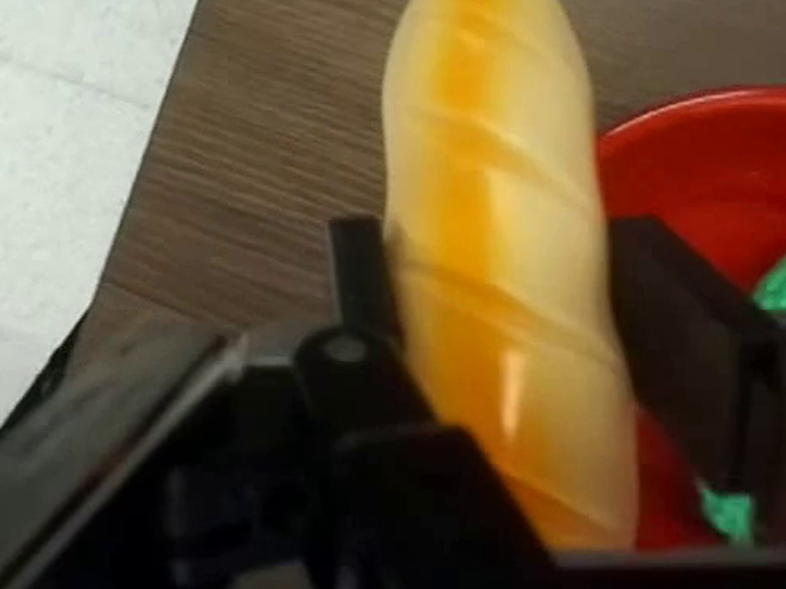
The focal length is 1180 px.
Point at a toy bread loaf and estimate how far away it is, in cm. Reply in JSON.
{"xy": [493, 211], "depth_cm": 15.0}
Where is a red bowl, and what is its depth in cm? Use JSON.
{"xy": [764, 166], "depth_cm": 33.6}
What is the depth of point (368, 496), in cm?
9.4
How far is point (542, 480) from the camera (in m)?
0.139
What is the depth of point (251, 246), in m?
0.402
